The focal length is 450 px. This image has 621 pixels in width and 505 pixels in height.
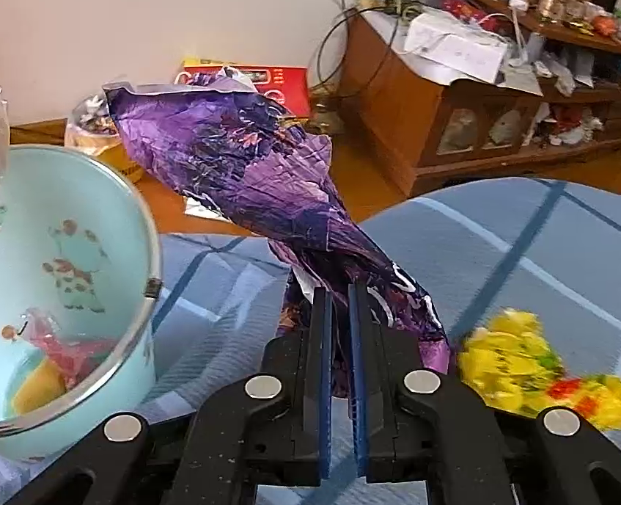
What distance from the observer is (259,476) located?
70 mm

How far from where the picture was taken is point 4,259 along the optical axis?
334 millimetres

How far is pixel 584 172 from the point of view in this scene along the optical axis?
1589mm

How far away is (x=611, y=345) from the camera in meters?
0.243

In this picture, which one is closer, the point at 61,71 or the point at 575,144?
the point at 61,71

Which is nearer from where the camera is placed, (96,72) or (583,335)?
(583,335)

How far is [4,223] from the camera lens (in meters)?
0.318

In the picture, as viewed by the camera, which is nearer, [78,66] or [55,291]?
[55,291]

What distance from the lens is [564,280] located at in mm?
274

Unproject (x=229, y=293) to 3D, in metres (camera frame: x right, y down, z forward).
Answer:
(-0.090, 0.046, 0.499)

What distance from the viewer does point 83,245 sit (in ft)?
1.154

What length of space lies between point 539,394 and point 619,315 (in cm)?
13.5

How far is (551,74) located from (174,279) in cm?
120.9

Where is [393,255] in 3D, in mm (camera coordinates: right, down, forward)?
(49, 2, 267)

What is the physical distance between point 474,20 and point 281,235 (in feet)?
4.511

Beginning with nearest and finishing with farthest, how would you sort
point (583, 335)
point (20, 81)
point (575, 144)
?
point (583, 335)
point (20, 81)
point (575, 144)

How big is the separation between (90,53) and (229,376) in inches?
48.32

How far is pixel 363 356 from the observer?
3.56 inches

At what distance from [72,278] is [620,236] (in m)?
0.485

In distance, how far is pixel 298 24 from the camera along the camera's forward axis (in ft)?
4.161

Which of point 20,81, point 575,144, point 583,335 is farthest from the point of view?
point 575,144

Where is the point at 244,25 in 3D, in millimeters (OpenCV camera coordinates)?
(-203, -662, 1207)

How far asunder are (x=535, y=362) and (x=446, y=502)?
0.540ft
